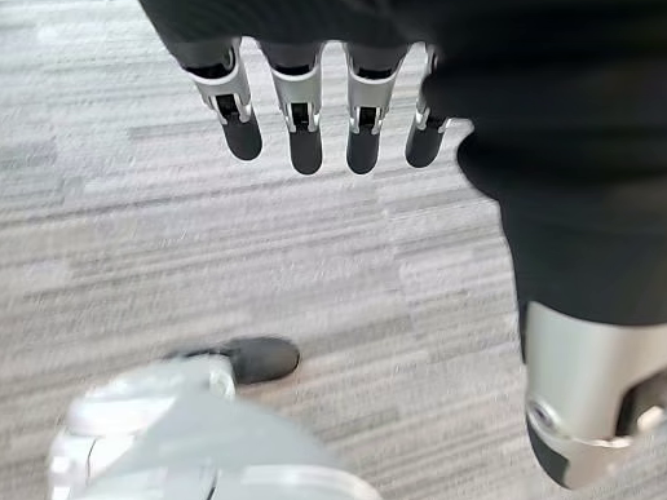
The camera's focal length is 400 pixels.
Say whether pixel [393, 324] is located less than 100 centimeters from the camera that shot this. yes
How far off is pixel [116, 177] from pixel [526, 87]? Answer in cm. 62.4
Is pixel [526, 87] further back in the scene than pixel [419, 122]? no
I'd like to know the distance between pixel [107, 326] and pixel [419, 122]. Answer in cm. 52.4
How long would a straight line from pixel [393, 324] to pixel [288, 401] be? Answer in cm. 18.8
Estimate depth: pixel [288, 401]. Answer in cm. 57.1
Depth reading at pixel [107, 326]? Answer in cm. 55.0
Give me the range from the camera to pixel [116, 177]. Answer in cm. 58.5
